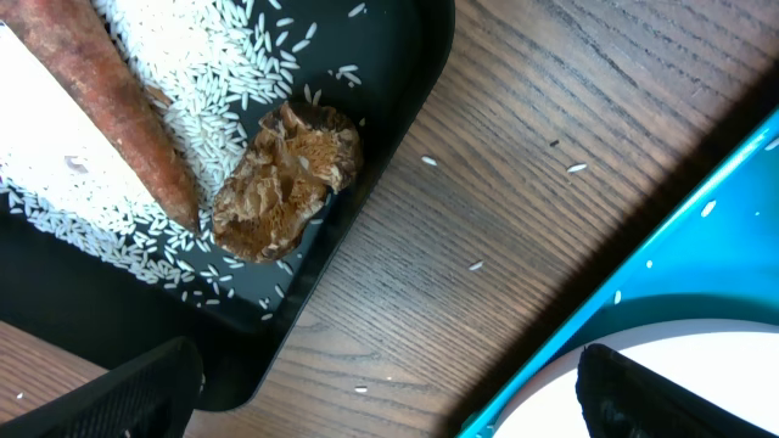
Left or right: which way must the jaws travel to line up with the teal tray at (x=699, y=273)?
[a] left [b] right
b
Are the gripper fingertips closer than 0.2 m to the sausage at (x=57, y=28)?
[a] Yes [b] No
a
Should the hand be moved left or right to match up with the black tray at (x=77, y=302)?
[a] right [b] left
b
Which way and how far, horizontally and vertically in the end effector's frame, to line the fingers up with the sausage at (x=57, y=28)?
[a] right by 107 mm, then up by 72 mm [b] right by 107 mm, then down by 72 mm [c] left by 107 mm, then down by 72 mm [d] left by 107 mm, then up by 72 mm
d
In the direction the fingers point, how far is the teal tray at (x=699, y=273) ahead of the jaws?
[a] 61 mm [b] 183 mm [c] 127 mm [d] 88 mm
a
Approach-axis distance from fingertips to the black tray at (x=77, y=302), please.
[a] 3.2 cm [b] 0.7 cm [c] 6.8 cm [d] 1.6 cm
c
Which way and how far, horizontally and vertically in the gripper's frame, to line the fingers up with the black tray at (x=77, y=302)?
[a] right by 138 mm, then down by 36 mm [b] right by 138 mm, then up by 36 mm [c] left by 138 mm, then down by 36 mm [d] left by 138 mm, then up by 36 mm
c
